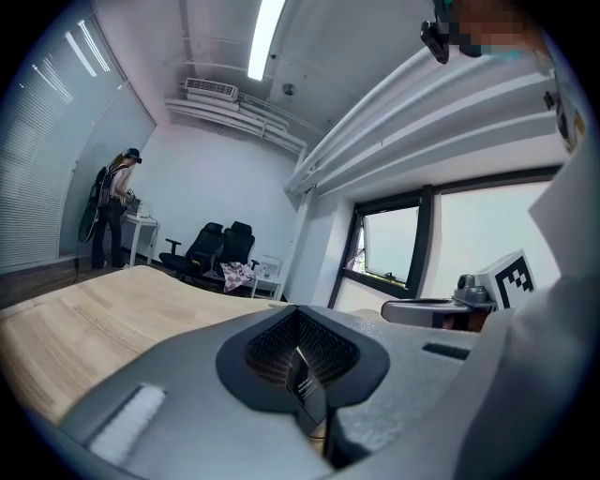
Operator: Please determine how far apart the spot at (412,185) and the spot at (253,209) are. Report lengths in feet. Return JSON.
Robot: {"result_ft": 7.4}
Operator: Please determine how far apart the spot at (327,267) and the spot at (289,226) are. Report lengths in feet. Return JSON.
Robot: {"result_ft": 4.1}
Operator: Please determine how far apart the spot at (315,177) and the spot at (202,229) are. Report lengths in feet. Return JSON.
Robot: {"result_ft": 6.1}
Operator: How far back from the lens is the spot at (327,267)? Report lengths in feet. Return JSON.
Robot: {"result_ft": 5.4}
Operator: Out of the spot at (414,310) and the spot at (289,226), which is closer in? Return JSON.
Robot: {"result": "spot at (414,310)"}
Operator: Assess if the spot at (315,177) is at a larger distance from the camera than the spot at (412,185). Return JSON.
Robot: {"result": true}
